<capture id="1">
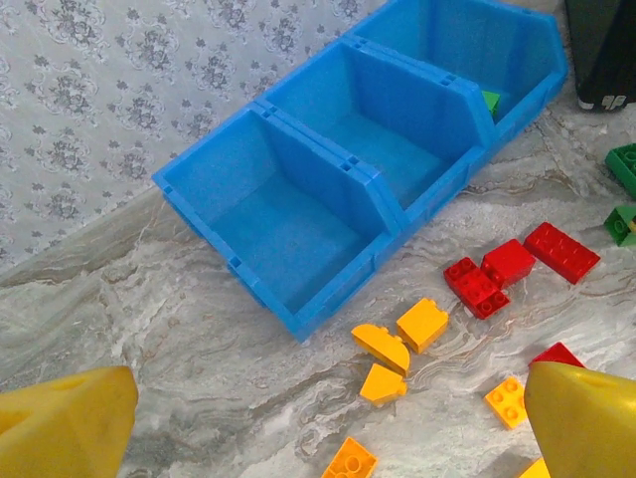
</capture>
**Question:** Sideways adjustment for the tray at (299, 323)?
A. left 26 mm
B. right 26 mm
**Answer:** A

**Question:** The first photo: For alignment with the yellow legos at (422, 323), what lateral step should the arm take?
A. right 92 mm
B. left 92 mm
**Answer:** A

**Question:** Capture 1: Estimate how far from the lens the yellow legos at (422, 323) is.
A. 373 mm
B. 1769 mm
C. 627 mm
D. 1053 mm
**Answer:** A

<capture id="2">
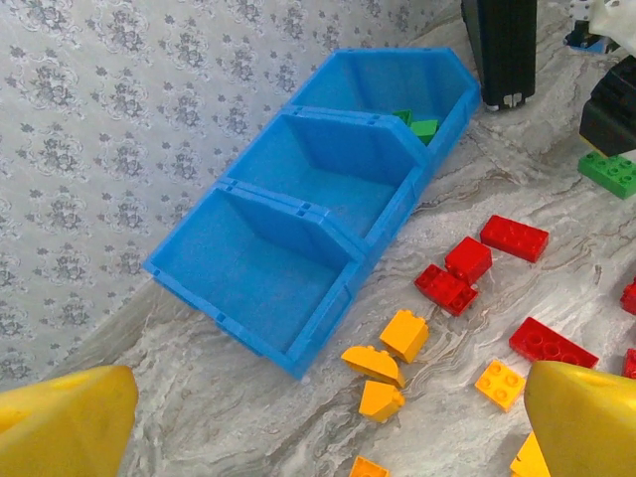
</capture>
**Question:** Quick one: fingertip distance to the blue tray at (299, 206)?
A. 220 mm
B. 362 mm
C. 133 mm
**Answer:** B

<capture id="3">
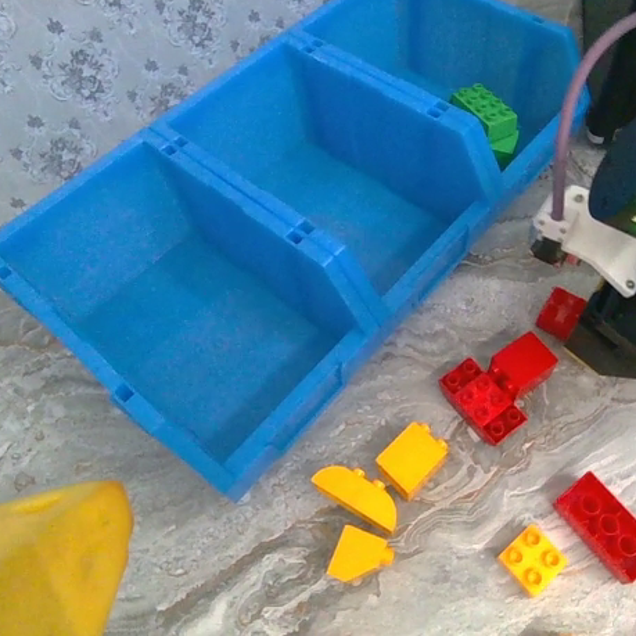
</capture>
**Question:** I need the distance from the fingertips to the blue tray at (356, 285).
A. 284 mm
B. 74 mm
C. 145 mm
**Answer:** A

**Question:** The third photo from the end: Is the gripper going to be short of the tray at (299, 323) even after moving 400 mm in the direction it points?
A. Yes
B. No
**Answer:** B

